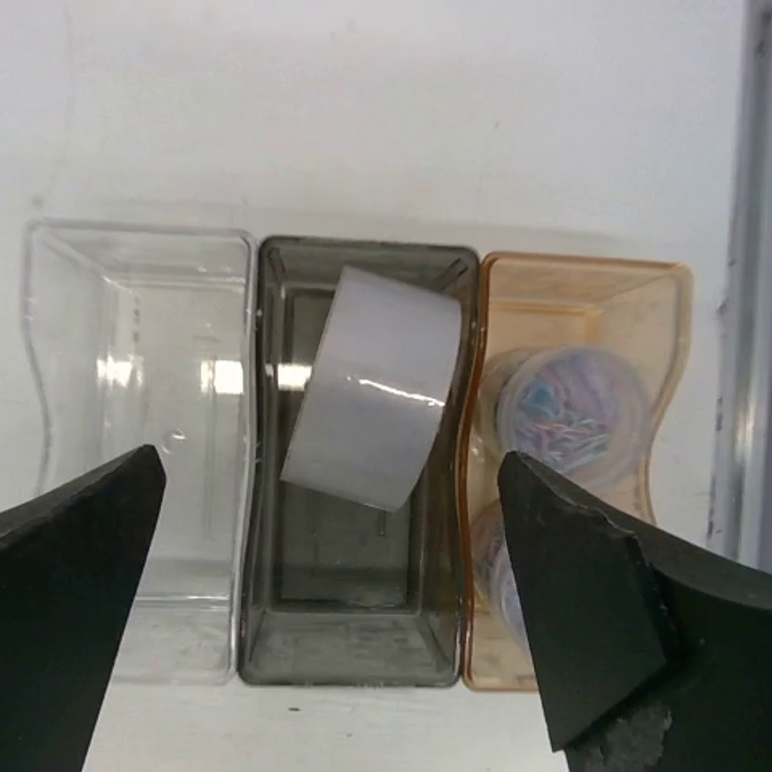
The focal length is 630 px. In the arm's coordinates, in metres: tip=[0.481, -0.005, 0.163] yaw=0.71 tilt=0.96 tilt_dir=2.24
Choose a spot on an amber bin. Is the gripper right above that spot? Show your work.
Amber bin: pixel (542, 301)
Going straight down, the gripper lands at: (326, 458)
Error right in the image ≈ 0.100 m
Error up in the image ≈ 0.071 m
Image right, in the arm's axes = (cos(yaw), sin(yaw)) = (cos(0.71), sin(0.71)) = (0.758, 0.652)
Image up, in the arm's axes = (-sin(yaw), cos(yaw)) = (-0.652, 0.758)
Move = error right × image right + error up × image up = 0.100 × (0.758, 0.652) + 0.071 × (-0.652, 0.758) = (0.030, 0.119) m
New position = tip + move = (0.481, -0.005) + (0.030, 0.119) = (0.511, 0.114) m
Length of the move = √(0.030² + 0.119²) = 0.123 m
Lined up (within 0.02 m)? 0.123 ≥ 0.02, so no
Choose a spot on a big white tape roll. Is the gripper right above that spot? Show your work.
Big white tape roll: pixel (378, 385)
Going straight down, the gripper lands at: (326, 458)
Error right in the image ≈ 0.016 m
Error up in the image ≈ 0.023 m
Image right, in the arm's axes = (cos(yaw), sin(yaw)) = (cos(0.71), sin(0.71)) = (0.758, 0.652)
Image up, in the arm's axes = (-sin(yaw), cos(yaw)) = (-0.652, 0.758)
Move = error right × image right + error up × image up = 0.016 × (0.758, 0.652) + 0.023 × (-0.652, 0.758) = (-0.003, 0.028) m
New position = tip + move = (0.481, -0.005) + (-0.003, 0.028) = (0.478, 0.023) m
Length of the move = √((-0.003)² + 0.028²) = 0.028 m
Lined up (within 0.02 m)? 0.028 ≥ 0.02, so no
